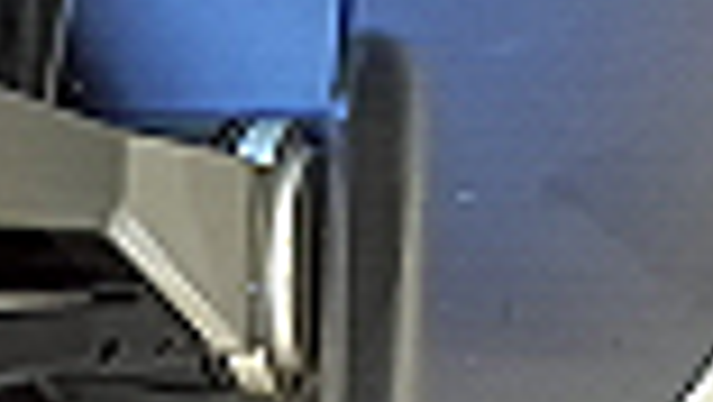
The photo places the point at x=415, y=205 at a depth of 36.9 cm.
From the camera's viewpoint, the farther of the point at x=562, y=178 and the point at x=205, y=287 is the point at x=562, y=178.
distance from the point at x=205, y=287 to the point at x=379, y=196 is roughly 11.3 cm
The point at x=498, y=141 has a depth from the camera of 36.7 cm.
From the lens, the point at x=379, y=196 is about 37.1 cm away.
